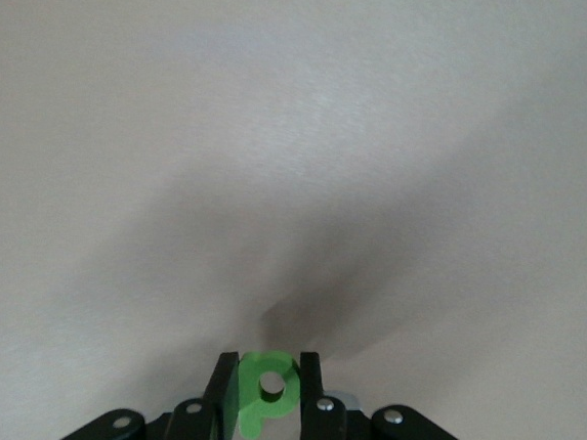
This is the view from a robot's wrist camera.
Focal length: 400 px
In camera coordinates, the spot at [191, 158] has a depth of 16.3 cm.
From the viewpoint of this photo, the spot at [567, 407] is 16.8 cm away.
Along the camera's viewing axis, the green letter located at [262, 388] is 15.2 cm out.
